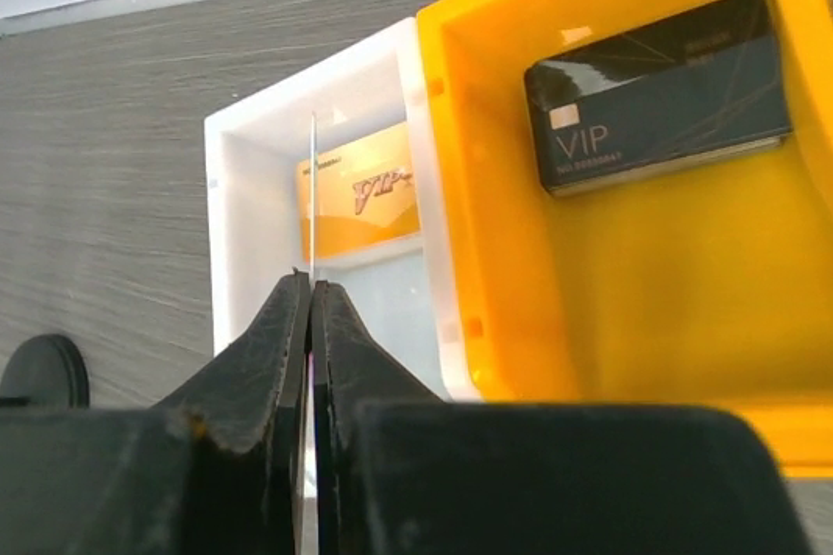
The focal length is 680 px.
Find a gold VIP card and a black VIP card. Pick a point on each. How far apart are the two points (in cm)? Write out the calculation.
Gold VIP card: at (365, 208), depth ≈ 31.9 cm
Black VIP card: at (655, 102), depth ≈ 25.1 cm
Gap across the image ≈ 11.1 cm
Depth gap = 31.9 - 25.1 = 6.8 cm
Total distance = sqrt(gap across the image^2 + depth gap^2) = sqrt(11.1^2 + 6.8^2) = 13.0 cm
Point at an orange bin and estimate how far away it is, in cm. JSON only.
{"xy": [733, 284], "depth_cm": 24.4}
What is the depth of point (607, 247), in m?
0.273
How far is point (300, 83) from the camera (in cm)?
29.6
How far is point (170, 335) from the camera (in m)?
0.436
